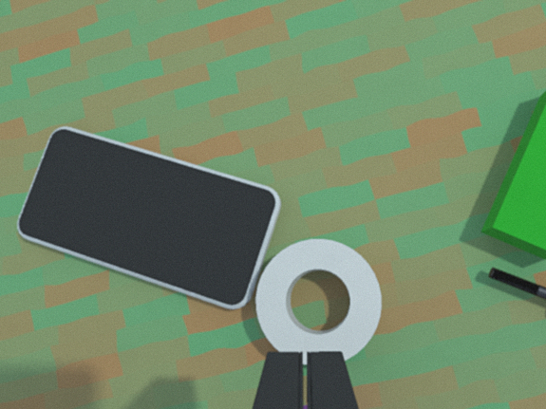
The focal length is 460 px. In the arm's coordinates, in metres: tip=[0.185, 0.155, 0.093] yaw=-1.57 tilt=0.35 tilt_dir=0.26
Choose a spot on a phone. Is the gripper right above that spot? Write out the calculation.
Phone: at (151, 216)
Going straight down, the gripper lands at: (324, 339)
Gap right in the picture ≈ -0.095 m
Gap up in the picture ≈ 0.065 m
Picture right, in the arm's axes = (cos(yaw), sin(yaw)) = (cos(-1.57), sin(-1.57)) = (0.001, -1.000)
Picture up, in the arm's axes = (-sin(yaw), cos(yaw)) = (1.000, 0.001)
Move = gap right * picture right + gap up * picture up = -0.095 * (0.001, -1.000) + 0.065 * (1.000, 0.001) = (0.065, 0.095) m
Goal = tip + move = (0.185, 0.155) + (0.065, 0.095) = (0.250, 0.250) m
Distance to move = sqrt(0.065^2 + 0.095^2) = 0.115 m
Lined up (within 0.02 m)? 0.115 >= 0.02, so no
